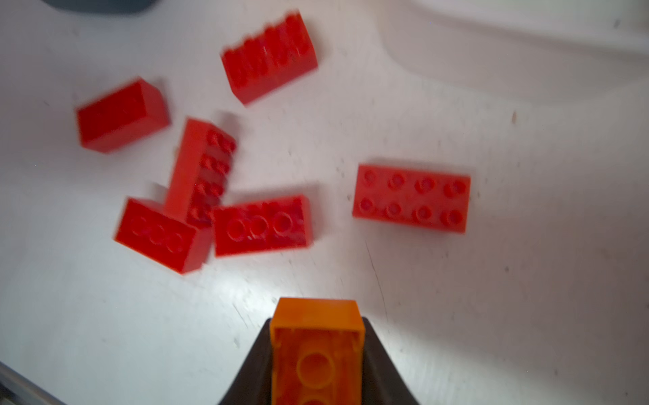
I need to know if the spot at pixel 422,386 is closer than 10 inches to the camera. yes
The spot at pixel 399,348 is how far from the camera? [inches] 6 inches or so.
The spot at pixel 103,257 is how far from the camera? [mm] Depth: 195 millimetres.
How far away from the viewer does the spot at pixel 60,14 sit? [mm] I'd say 226 millimetres.
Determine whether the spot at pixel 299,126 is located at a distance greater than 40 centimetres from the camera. no
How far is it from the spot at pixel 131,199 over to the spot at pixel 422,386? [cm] 23 centimetres or so.
